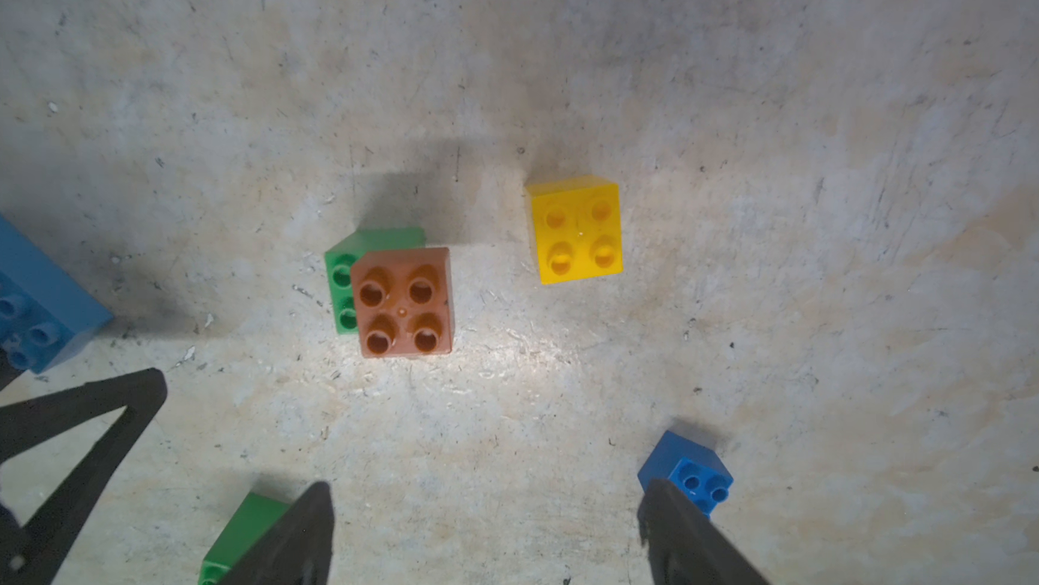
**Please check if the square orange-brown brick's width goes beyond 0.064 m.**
no

